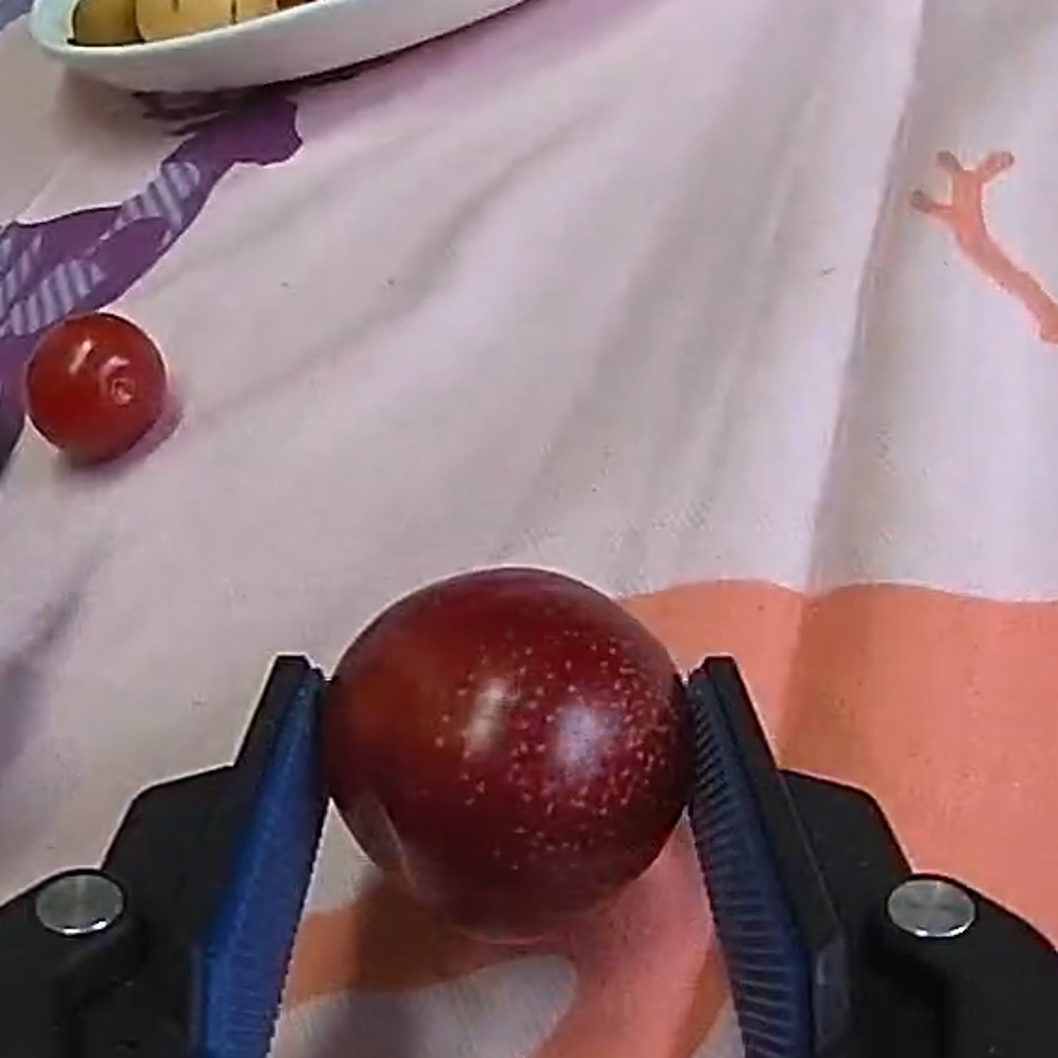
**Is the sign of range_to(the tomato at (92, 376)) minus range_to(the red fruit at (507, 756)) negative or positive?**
positive

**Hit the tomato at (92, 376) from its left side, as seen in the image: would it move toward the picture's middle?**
yes

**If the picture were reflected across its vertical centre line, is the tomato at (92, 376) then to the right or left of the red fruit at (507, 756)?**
right

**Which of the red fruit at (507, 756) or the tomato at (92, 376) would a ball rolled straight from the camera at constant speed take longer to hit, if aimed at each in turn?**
the tomato

